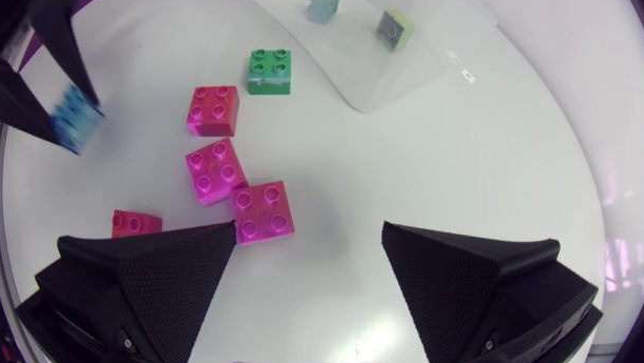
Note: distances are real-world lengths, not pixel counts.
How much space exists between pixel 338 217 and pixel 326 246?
0.021 meters

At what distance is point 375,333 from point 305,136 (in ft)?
0.480

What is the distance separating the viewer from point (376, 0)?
0.764ft

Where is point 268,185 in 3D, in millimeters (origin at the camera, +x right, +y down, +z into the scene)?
(-30, 3, 134)

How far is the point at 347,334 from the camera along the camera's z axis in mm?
133

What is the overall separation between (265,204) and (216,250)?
1.94 inches

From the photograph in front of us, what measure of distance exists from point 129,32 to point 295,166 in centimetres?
27.6

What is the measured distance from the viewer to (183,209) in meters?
0.139

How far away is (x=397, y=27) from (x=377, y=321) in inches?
9.77

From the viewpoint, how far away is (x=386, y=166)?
6.71 inches

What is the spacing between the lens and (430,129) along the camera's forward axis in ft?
0.614

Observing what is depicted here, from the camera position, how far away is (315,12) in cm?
19.6

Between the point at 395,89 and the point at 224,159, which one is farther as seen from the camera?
the point at 395,89

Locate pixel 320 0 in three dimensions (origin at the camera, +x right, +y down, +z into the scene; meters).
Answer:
(0.001, -0.172, 0.180)

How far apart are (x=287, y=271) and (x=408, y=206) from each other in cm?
9.4

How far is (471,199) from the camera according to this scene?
0.175 meters

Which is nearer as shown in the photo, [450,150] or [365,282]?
[365,282]

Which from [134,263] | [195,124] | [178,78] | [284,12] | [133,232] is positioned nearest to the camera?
[134,263]

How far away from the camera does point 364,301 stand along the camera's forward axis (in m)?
0.141

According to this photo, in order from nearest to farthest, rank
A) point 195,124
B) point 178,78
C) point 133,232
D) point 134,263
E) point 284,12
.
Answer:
point 134,263, point 133,232, point 195,124, point 178,78, point 284,12

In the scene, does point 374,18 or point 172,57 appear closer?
point 172,57

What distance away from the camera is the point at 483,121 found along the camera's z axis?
20.5 centimetres

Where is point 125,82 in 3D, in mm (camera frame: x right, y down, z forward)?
(-189, -92, 157)
